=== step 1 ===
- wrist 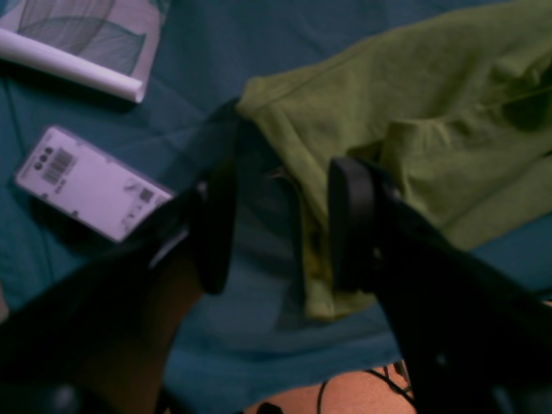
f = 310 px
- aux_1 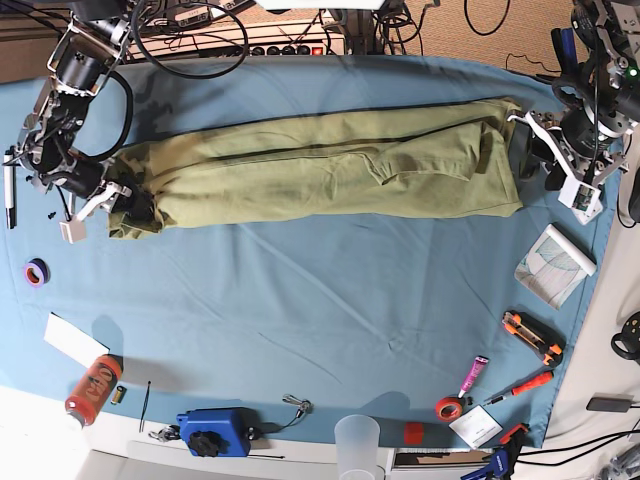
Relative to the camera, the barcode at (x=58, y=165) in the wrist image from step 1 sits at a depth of 0.218 m.
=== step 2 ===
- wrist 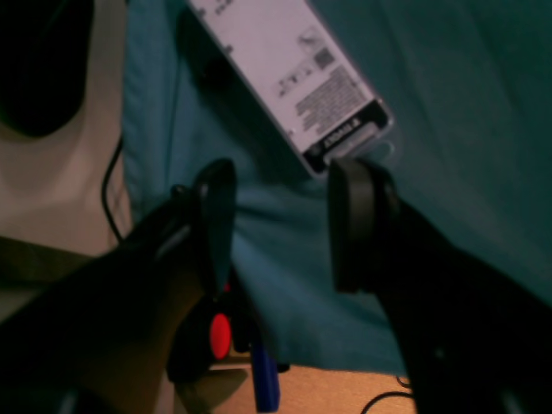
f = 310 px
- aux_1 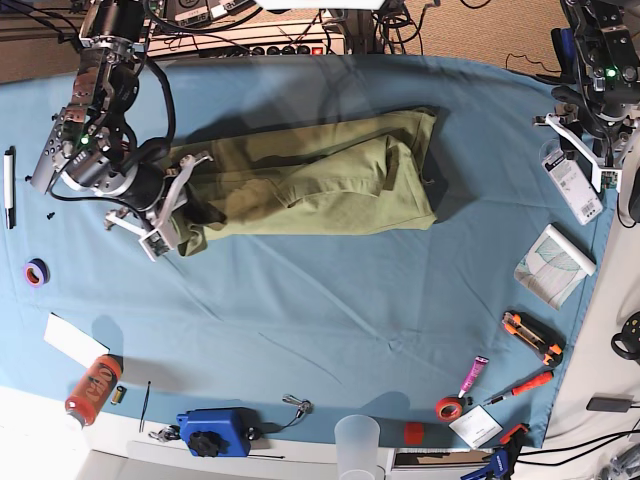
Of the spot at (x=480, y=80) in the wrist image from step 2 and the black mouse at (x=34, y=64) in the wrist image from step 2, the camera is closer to the spot at (x=480, y=80) in the wrist image from step 2.
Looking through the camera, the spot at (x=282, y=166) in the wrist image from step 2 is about 0.177 m away.
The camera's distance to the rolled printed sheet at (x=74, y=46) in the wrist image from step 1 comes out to 0.237 m.
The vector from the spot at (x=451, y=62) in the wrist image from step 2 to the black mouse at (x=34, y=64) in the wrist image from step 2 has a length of 0.258 m.
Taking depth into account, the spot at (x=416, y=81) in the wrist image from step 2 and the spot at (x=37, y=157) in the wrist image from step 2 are 0.251 m apart.
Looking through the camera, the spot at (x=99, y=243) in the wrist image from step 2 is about 0.218 m away.
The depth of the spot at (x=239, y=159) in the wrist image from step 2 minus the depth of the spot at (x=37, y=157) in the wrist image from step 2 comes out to -0.045 m.
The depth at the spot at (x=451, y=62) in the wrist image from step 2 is 0.151 m.
